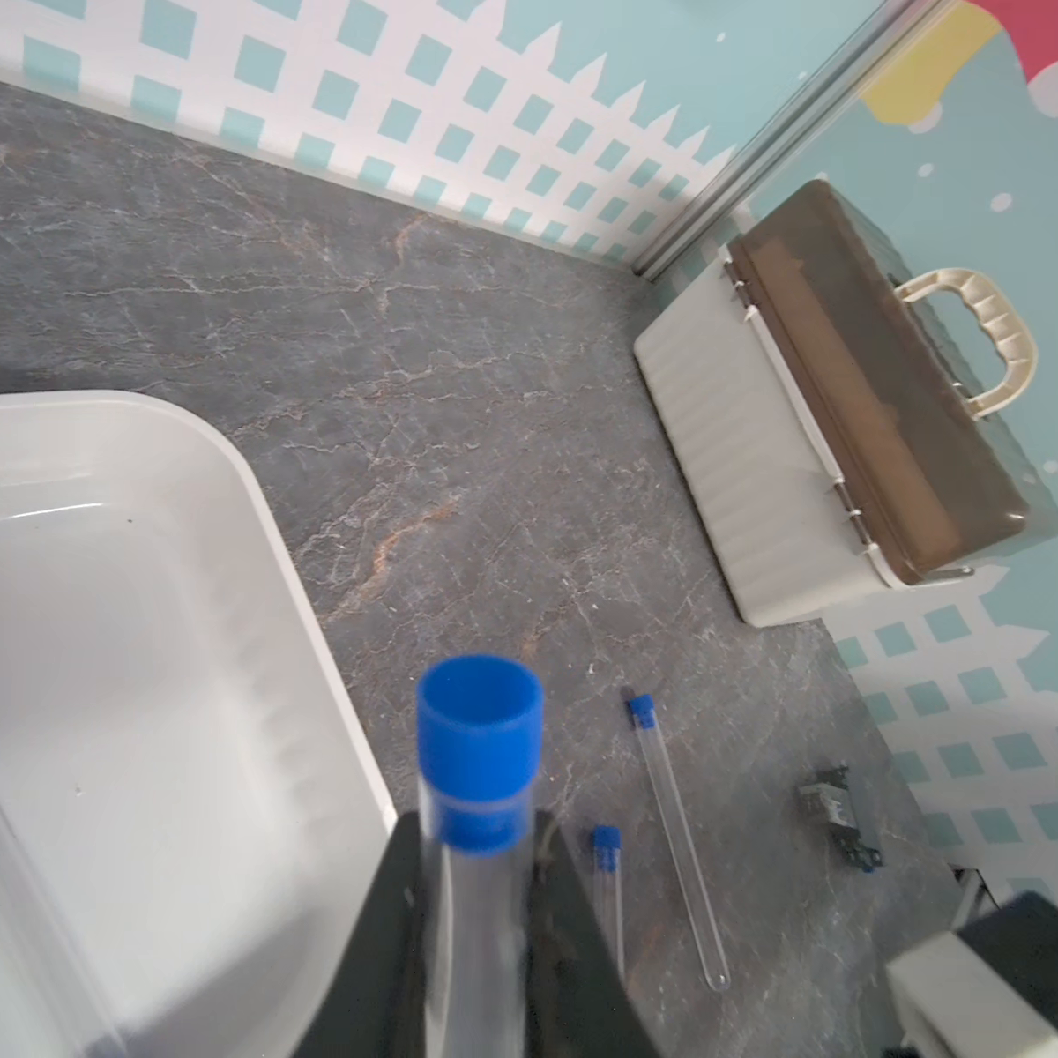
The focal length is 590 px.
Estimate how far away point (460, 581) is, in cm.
37.2
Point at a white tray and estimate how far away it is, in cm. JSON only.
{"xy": [42, 548], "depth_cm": 24.4}
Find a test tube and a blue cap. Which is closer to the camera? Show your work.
Test tube: at (642, 707), depth ≈ 40.0 cm
Blue cap: at (477, 696), depth ≈ 6.8 cm
Comparison: 6.8 < 40.0
Answer: blue cap
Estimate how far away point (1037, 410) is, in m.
0.529
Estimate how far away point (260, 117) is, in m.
0.451
